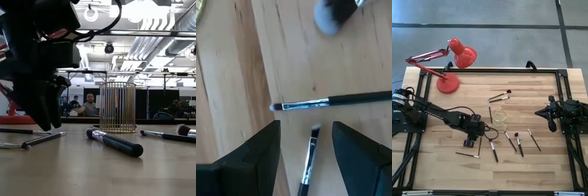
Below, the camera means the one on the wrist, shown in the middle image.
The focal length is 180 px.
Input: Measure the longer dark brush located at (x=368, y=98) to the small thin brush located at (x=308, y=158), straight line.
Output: Best guess: 54 mm.
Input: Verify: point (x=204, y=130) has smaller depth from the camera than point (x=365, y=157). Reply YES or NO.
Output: NO
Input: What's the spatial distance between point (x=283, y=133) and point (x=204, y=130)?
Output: I'd say 54 mm.
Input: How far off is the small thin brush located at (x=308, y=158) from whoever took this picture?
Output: It's 113 mm away.
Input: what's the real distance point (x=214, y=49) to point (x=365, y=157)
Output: It comes to 112 mm.
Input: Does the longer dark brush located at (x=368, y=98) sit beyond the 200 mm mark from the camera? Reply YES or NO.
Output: NO
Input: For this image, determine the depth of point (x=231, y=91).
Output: Roughly 118 mm from the viewpoint.
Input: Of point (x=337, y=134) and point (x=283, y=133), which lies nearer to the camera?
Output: Point (x=337, y=134) is in front.
